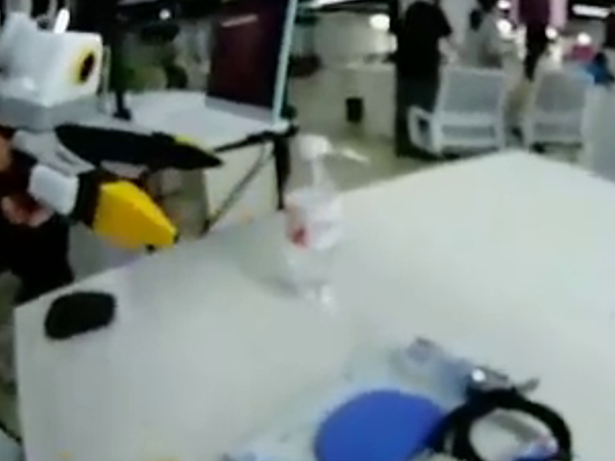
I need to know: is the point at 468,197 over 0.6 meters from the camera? yes
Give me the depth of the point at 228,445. 30 centimeters, roughly.
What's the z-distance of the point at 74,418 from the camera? Looks like 33 centimeters.
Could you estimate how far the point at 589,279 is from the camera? I'd say 48 centimeters.
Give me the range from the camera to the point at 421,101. It's 289 centimeters away.
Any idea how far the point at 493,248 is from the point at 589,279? I'd say 14 centimeters.
